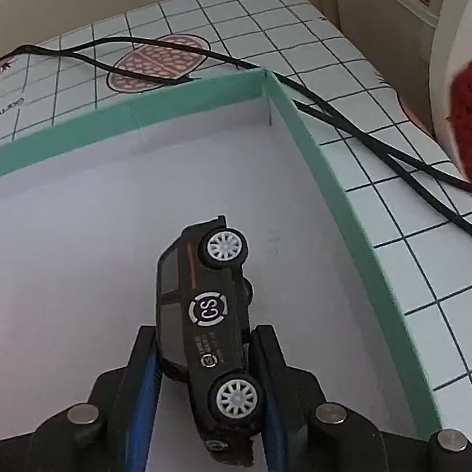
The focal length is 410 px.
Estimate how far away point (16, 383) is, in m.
0.138
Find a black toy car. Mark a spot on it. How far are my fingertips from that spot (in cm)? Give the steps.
Where the fingertips would meet: pixel (203, 343), depth ≈ 12.9 cm
Black toy car: pixel (202, 289), depth ≈ 11.0 cm
Ahead = object depth - fingertip depth = 11.0 - 12.9 = -1.9 cm
Right of the fingertips ≈ -0.1 cm
Down from the fingertips ≈ -2.1 cm
Distance = √(ahead² + right² + down²) = √((-1.9)² + (-0.1)² + (-2.1)²) = 2.8 cm
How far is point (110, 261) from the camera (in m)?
0.161
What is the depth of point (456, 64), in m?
0.150
